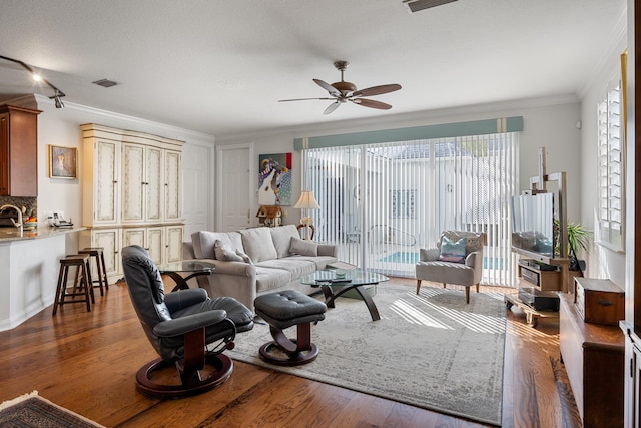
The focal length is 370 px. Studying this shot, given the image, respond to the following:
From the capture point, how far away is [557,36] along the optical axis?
3.21m

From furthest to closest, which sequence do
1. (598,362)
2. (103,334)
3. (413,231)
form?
(413,231) > (103,334) > (598,362)

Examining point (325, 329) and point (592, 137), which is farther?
point (592, 137)

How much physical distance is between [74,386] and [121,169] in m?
4.05

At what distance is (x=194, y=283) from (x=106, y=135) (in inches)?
116

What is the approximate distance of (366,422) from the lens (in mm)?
2049

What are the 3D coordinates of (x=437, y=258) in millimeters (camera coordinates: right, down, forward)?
(1564, 591, 5020)

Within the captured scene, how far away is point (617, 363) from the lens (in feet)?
6.06

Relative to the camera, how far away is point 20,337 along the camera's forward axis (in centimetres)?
333

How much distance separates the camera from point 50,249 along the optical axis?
4.46 meters

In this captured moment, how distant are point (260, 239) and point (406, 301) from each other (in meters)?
2.04

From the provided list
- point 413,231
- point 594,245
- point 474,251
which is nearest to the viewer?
point 594,245

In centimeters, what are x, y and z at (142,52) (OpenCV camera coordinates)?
(-167, -151, 351)

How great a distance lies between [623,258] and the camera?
2.95 metres

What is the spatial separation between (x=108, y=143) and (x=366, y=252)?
14.4 feet

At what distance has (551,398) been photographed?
2293 millimetres

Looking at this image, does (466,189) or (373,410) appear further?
(466,189)

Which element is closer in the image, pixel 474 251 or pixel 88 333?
pixel 88 333

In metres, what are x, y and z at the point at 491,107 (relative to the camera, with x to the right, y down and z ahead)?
(2.44, -1.51, 5.34)

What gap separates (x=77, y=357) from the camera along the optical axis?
115 inches

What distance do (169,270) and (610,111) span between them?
4204 millimetres

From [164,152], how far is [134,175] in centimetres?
73

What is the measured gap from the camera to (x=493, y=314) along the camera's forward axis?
4.03m
